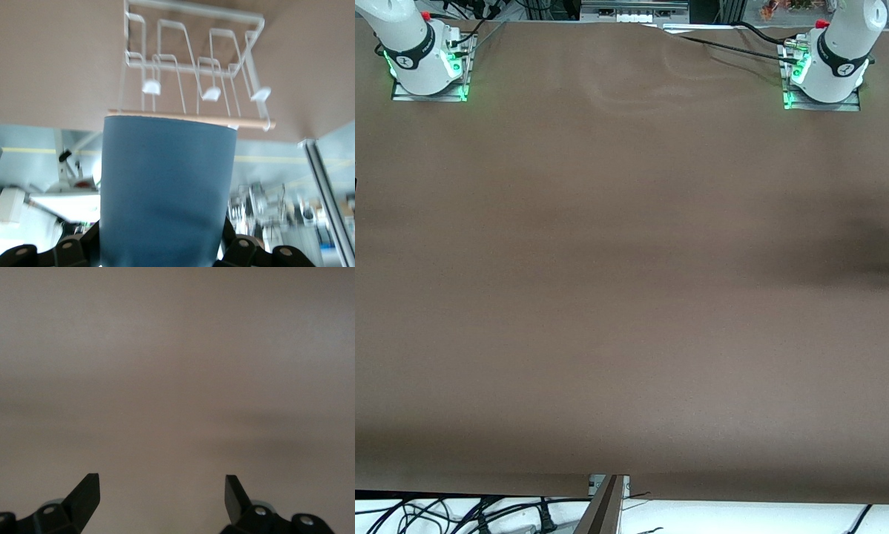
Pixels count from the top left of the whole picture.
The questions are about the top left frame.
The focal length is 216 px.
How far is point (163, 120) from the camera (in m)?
0.090
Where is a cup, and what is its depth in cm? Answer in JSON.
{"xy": [166, 188], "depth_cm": 9.3}
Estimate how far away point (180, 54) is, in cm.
42.1
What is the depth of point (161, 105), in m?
0.568
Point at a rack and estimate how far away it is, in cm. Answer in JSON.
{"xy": [194, 60], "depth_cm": 43.6}
